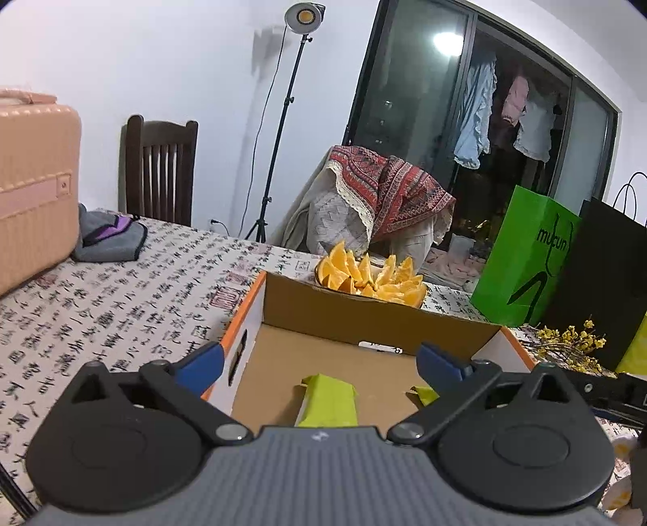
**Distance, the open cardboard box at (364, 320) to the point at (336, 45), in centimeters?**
around 174.1 cm

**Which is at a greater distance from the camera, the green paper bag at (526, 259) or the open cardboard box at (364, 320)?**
the green paper bag

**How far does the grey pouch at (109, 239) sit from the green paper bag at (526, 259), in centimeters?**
around 72.8 cm

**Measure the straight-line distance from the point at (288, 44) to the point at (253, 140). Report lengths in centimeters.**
around 61.0 cm

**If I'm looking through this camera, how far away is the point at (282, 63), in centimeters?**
around 134.9 cm

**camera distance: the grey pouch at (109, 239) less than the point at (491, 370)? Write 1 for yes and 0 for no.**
0

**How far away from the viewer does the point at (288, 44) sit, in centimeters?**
around 129.9 cm

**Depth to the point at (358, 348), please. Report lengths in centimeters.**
around 36.3 cm

